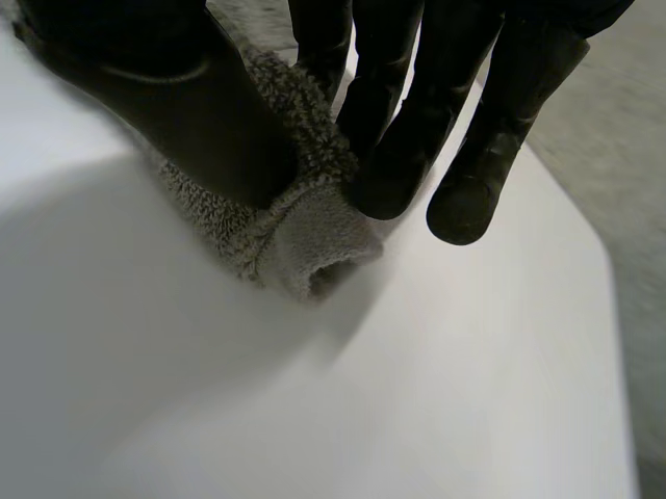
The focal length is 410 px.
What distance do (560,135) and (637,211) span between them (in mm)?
145

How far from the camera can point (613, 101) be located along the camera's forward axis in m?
0.518

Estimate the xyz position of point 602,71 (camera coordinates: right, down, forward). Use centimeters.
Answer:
(34.4, -22.1, 51.2)

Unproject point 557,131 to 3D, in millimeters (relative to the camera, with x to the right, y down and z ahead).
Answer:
(315, -159, 562)

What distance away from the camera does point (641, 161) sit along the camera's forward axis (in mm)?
527

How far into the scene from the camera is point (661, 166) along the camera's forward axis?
1.699 ft

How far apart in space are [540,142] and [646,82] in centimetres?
13.1

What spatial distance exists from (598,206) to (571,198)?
36 millimetres

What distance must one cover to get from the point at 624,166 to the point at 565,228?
0.170 m

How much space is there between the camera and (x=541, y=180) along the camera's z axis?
533 mm

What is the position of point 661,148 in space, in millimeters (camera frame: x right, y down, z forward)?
(418, -124, 511)

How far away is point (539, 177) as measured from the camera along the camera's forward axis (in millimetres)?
534

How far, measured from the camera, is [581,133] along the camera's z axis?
549 millimetres

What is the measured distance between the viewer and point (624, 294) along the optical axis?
0.586m

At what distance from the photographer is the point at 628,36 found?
0.488 meters

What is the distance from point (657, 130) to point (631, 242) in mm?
152

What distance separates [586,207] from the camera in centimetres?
58.1

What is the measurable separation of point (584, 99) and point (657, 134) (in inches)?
3.77
